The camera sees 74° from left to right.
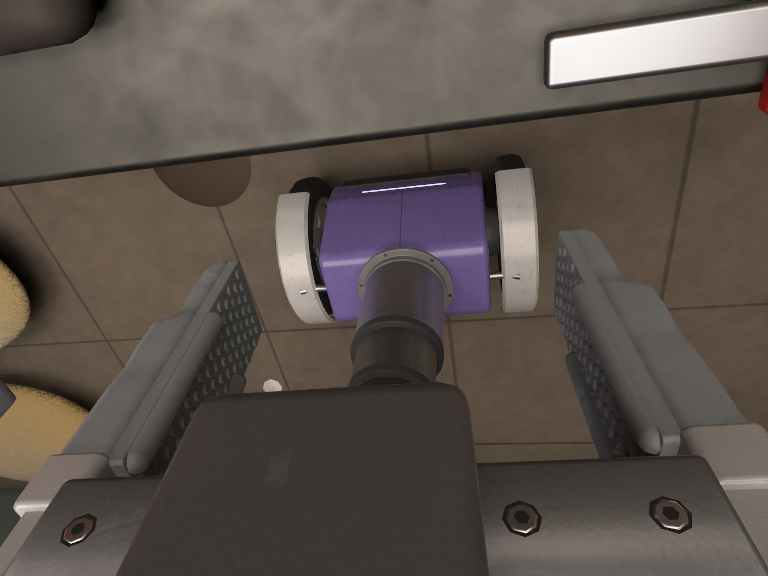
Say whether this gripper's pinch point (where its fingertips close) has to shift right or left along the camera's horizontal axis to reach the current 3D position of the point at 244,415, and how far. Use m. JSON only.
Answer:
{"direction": "left", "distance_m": 0.020}

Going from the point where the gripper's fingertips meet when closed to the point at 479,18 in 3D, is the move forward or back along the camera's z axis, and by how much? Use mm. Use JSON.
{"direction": "forward", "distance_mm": 222}

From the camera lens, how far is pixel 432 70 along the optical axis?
40.6cm

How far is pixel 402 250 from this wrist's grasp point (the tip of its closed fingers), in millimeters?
828

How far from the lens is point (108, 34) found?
41.7 cm

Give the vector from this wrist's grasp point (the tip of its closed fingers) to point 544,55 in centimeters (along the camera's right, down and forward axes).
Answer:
(11.7, -17.4, 22.3)

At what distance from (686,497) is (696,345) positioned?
170.4cm

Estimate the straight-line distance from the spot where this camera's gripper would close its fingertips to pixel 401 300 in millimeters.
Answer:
722

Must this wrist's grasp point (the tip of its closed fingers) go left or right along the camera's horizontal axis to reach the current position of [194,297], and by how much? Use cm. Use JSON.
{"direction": "left", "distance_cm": 5.7}

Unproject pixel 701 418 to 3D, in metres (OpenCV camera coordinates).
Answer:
(0.053, 0.022, 0.084)

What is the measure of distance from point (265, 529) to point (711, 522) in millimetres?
53

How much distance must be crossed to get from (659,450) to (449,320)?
4.860 ft

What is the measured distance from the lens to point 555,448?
1.853 m

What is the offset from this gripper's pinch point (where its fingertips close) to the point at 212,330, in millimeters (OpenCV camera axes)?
(-48, 12, -29)

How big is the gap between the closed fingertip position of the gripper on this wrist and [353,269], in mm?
876

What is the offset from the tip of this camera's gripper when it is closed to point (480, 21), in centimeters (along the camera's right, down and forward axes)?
(6.8, -20.0, 22.4)

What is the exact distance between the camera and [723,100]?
1108mm

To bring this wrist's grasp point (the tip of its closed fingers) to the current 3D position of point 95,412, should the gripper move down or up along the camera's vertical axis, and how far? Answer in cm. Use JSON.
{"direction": "down", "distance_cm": 2.7}

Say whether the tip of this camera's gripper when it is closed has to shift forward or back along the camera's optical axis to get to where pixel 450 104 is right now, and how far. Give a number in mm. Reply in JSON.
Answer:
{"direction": "forward", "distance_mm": 262}

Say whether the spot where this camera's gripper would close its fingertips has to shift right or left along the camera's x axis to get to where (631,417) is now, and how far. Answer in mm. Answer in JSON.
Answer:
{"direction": "right", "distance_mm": 39}
